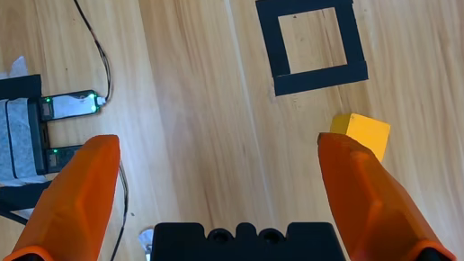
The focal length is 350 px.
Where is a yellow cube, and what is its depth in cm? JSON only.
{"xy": [370, 132], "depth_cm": 32.9}
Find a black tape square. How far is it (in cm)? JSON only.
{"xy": [289, 83], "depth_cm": 36.4}
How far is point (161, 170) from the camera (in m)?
0.35
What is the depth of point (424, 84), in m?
0.38
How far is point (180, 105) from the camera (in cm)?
35.5
